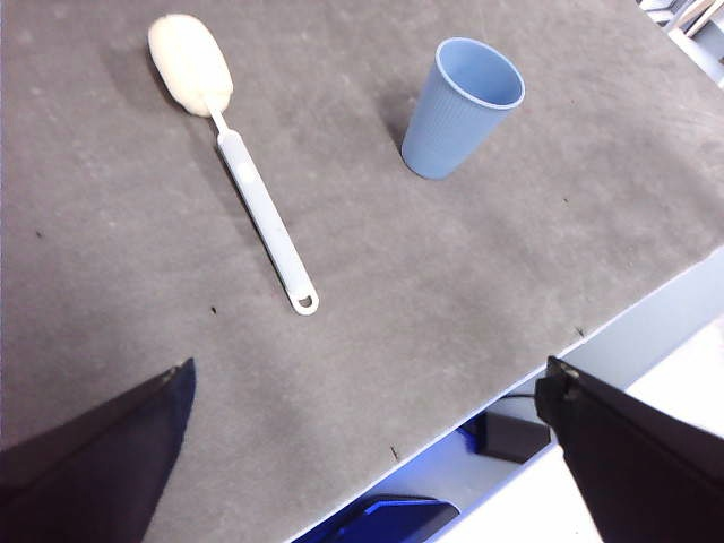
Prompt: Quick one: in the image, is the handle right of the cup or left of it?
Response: left

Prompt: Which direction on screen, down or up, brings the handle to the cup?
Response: up

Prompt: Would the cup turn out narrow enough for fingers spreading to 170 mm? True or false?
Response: true

